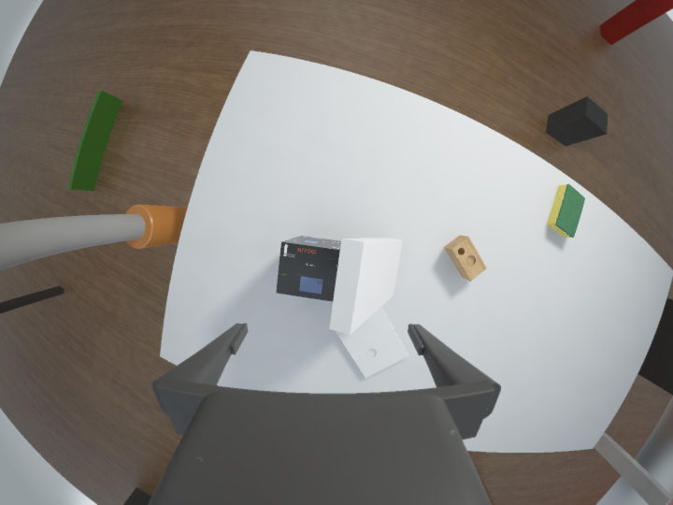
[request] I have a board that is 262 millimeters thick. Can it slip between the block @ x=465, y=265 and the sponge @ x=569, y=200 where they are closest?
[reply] No.
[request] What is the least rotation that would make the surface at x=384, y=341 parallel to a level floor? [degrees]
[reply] Approximately 0 degrees.
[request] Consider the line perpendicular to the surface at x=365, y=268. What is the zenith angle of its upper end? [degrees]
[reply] Approximately 67 degrees.
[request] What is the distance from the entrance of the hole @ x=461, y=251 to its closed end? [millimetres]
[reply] Approximately 14 millimeters.
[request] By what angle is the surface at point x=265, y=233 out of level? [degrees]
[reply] Approximately 0 degrees.
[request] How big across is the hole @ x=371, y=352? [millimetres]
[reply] Approximately 19 millimeters.
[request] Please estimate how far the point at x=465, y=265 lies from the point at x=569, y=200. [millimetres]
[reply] Approximately 276 millimeters.
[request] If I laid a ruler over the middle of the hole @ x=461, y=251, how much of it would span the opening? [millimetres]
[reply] Approximately 13 millimeters.
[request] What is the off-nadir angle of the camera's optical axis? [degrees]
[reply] Approximately 7 degrees.
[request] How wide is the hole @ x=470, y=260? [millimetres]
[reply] Approximately 19 millimeters.
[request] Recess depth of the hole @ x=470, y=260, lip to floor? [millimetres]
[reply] Approximately 6 millimeters.
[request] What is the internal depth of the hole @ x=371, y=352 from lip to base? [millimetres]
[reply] Approximately 4 millimeters.
